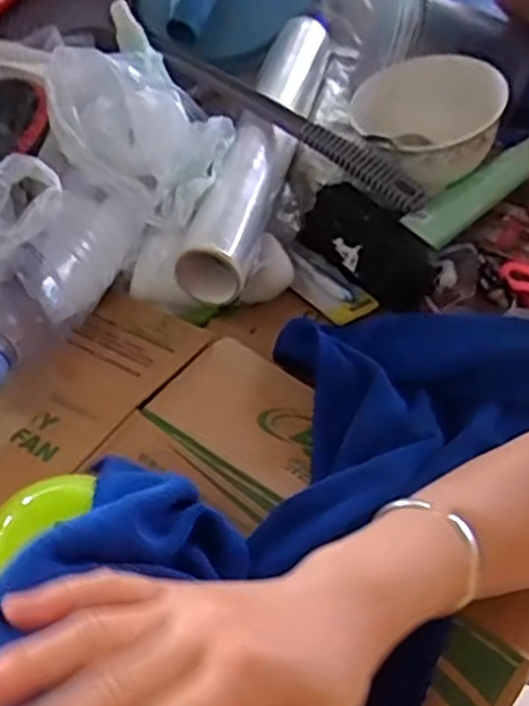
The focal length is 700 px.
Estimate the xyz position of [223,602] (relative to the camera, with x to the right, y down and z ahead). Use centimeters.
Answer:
(-1.5, 9.1, 24.2)

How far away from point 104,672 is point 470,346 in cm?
34.2

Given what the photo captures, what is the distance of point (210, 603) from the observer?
9.42 inches

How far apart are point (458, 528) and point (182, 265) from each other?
27.9 centimetres

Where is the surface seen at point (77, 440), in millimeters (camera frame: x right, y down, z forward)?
(-120, 60, 447)

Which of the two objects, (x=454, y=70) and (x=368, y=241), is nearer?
(x=368, y=241)

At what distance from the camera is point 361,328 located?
50.0cm

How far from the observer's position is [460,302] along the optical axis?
1.818 feet

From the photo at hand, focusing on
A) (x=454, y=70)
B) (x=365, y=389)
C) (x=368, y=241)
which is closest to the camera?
(x=365, y=389)

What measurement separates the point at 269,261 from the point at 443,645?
1.010ft

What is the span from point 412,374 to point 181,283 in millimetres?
172

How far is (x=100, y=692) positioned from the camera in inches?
7.79

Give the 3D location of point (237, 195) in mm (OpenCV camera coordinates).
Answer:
(-20, -97, 541)

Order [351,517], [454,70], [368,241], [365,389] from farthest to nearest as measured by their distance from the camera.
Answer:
1. [454,70]
2. [368,241]
3. [365,389]
4. [351,517]

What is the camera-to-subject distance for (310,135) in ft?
1.895

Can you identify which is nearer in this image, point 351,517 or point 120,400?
point 351,517

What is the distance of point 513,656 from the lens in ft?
1.158

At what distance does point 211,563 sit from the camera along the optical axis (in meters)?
0.347

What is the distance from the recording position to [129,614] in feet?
0.740

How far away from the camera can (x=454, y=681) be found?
1.117ft

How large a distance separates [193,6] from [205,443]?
400 millimetres

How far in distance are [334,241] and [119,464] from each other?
0.249 m
